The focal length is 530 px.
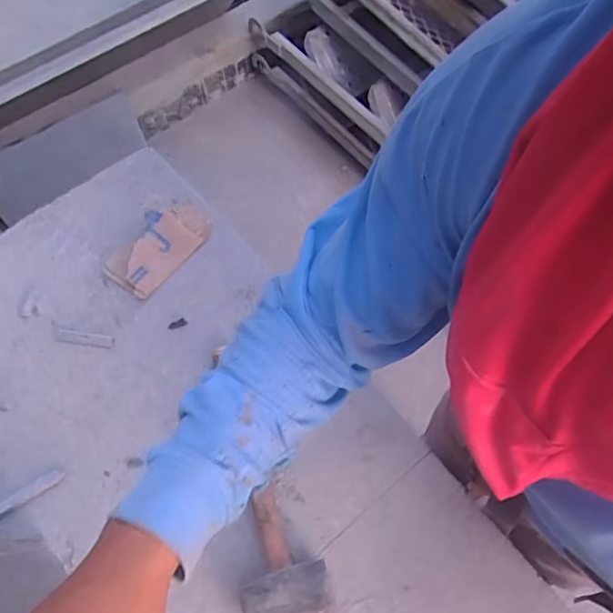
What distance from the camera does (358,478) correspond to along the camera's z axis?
65.5 centimetres

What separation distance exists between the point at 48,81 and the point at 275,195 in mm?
696

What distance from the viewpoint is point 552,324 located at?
22.2cm

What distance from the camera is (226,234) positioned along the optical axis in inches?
31.55

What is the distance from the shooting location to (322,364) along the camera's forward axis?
39.2 cm

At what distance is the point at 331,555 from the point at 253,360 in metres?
0.357

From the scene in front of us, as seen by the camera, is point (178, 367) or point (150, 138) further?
point (150, 138)

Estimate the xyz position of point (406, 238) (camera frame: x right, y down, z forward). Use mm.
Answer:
(57, -39, 304)

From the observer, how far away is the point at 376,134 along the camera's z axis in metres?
1.660

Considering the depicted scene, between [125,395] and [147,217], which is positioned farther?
[147,217]

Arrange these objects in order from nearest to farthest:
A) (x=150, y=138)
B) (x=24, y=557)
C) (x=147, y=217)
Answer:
(x=24, y=557), (x=147, y=217), (x=150, y=138)

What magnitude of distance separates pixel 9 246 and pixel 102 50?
0.932 m

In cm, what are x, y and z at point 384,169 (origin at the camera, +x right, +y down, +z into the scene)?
(4.4, -7.8, 30.0)

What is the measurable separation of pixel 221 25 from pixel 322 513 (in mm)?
1714

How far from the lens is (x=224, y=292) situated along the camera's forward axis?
29.95 inches

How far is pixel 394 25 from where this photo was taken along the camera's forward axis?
145.3 cm

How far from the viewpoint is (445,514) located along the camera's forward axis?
64.4 cm

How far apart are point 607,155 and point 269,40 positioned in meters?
1.821

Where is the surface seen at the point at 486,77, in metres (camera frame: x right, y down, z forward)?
(0.081, -0.104, 0.239)

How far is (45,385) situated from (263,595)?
1.277ft

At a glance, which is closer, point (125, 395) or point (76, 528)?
point (76, 528)

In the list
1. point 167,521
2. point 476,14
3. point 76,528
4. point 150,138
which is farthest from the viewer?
point 150,138

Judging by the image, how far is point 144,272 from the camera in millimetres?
753
